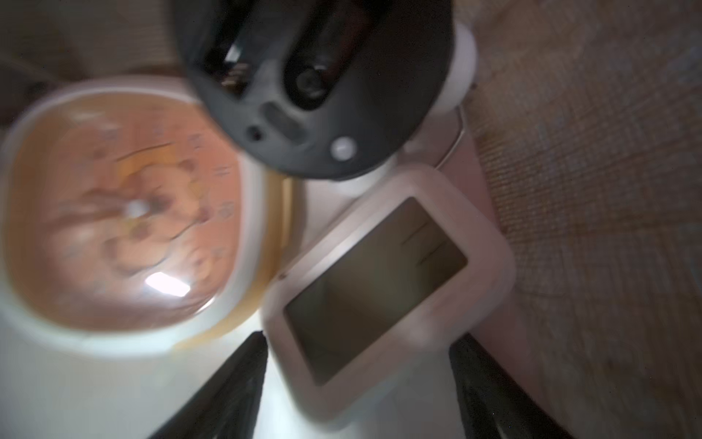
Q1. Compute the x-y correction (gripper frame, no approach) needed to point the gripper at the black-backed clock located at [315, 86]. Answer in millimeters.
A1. Move the gripper 10 millimeters to the left and 87 millimeters up.

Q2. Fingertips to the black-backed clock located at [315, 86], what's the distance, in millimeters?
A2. That's about 88 millimeters.

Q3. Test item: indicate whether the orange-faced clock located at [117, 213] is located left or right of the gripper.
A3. Left for the orange-faced clock located at [117, 213].

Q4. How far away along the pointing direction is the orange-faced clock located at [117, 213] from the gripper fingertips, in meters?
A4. About 0.018 meters, forward only.

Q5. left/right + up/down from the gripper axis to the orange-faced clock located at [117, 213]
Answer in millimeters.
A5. The alignment correction needed for the orange-faced clock located at [117, 213] in the gripper's frame is 86 millimeters to the left and 47 millimeters up.

